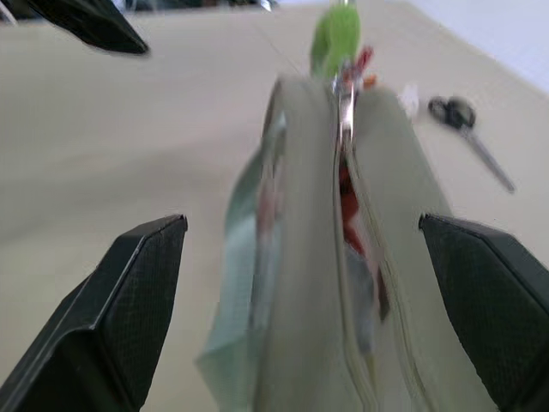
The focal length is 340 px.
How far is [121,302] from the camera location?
62mm

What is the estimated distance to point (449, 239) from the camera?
8.8 cm

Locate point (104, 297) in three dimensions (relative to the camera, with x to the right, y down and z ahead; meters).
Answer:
(-0.030, 0.016, 0.060)

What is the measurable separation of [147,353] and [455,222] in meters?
0.081

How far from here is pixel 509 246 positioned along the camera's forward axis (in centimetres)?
7.2

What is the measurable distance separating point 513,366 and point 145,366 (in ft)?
0.240

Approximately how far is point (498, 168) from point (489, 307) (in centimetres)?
41.7

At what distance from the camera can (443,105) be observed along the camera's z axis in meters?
0.473

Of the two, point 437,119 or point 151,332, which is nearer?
point 151,332

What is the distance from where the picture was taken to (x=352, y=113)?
0.179 m

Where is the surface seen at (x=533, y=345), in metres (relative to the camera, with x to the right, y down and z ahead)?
(0.048, 0.025, 0.061)

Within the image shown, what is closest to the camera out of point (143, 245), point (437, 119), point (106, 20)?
point (143, 245)

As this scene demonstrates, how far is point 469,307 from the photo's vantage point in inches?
3.02

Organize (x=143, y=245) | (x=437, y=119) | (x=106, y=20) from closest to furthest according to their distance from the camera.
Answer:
(x=143, y=245), (x=106, y=20), (x=437, y=119)

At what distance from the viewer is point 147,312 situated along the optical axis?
0.072m

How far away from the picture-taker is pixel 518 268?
66mm

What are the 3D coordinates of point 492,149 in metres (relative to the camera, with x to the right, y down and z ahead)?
(0.287, -0.072, 0.432)

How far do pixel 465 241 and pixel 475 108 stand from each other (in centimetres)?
50.6

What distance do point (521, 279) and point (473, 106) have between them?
527mm

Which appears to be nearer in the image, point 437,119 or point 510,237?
point 510,237

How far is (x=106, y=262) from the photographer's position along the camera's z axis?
6.9 centimetres

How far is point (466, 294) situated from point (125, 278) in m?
0.075

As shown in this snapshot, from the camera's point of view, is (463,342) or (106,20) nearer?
(463,342)
